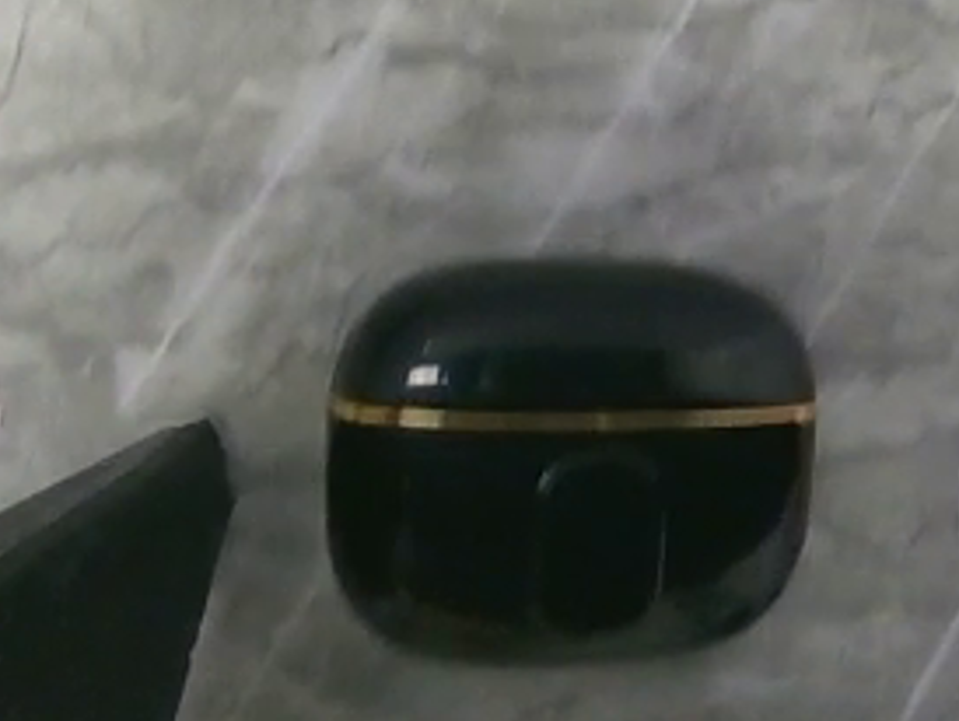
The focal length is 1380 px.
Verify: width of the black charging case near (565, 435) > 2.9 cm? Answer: yes
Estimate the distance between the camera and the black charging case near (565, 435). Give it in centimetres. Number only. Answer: 14.4
